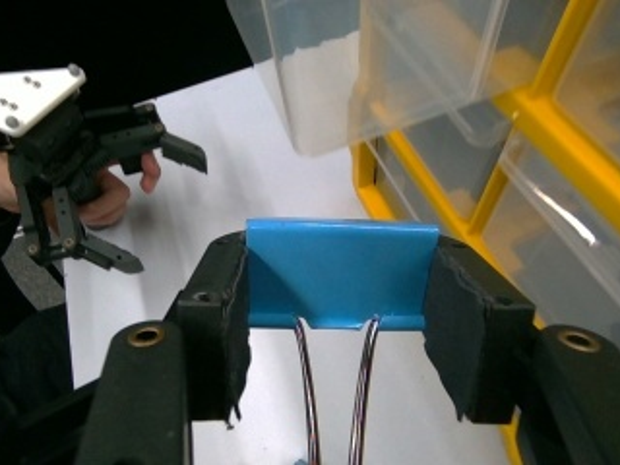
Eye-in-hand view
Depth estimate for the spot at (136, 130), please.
12.5 inches
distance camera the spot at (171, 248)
15.3 inches
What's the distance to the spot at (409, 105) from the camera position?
6.3 inches
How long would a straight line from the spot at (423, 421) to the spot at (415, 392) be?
0.8 inches
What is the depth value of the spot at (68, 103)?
11.1 inches
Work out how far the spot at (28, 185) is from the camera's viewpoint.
11.0 inches
